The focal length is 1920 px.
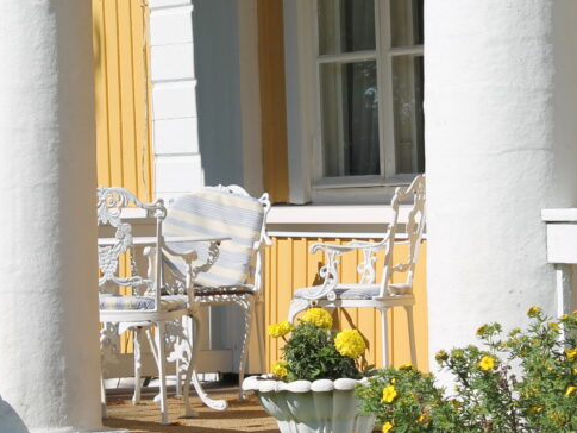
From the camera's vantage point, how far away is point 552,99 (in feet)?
17.0

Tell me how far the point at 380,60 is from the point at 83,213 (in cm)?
265

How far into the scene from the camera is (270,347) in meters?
8.77

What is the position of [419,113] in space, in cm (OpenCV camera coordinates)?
(58, -46, 857)

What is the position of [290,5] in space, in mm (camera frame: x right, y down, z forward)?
(12, -985, 8928)

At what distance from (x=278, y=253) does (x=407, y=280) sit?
1.29m

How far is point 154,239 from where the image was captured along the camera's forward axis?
8.07m

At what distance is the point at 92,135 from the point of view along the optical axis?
21.1 feet

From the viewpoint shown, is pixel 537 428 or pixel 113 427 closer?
pixel 537 428

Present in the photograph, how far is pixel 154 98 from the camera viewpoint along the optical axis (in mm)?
9447

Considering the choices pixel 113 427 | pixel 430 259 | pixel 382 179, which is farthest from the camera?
pixel 382 179

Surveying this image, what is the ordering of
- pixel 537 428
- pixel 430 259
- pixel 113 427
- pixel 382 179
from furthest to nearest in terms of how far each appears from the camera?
pixel 382 179 → pixel 113 427 → pixel 430 259 → pixel 537 428

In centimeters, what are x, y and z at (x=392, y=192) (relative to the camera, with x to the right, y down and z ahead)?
(46, -11, 858)

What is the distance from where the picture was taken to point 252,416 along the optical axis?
7.64 m

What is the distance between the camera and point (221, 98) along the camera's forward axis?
29.9ft

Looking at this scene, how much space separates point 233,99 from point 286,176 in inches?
17.6

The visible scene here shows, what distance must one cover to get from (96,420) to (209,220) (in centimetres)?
182

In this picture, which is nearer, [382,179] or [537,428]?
[537,428]

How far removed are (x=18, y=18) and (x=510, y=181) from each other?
75.8 inches

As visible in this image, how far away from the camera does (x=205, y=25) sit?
9162 millimetres

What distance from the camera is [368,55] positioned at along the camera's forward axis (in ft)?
28.7

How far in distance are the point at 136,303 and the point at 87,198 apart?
0.95m

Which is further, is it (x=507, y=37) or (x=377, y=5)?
(x=377, y=5)
